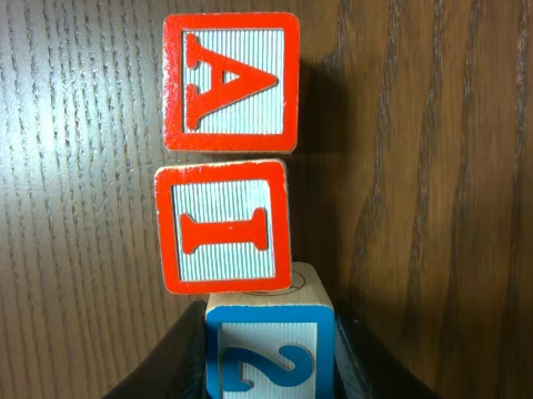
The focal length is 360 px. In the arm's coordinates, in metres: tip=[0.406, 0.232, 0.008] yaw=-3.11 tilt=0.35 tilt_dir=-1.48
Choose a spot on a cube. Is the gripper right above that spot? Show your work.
Cube: pixel (269, 327)
Going straight down, the gripper lands at: (263, 329)
Gap right in the picture ≈ 0.001 m
Gap up in the picture ≈ 0.007 m
Picture right, in the arm's axes = (cos(yaw), sin(yaw)) = (cos(-3.11), sin(-3.11)) = (-1.000, -0.032)
Picture up, in the arm's axes = (-sin(yaw), cos(yaw)) = (0.032, -1.000)
Move = gap right · picture right + gap up · picture up = 0.001 · (-1.000, -0.032) + 0.007 · (0.032, -1.000) = (-0.001, -0.007) m
Target = tip + move = (0.406, 0.232) + (-0.001, -0.007) = (0.405, 0.225) m
Distance to move = √((-0.001)² + (-0.007)²) = 0.007 m
Lined up (within 0.02 m)? 0.007 < 0.02, so yes
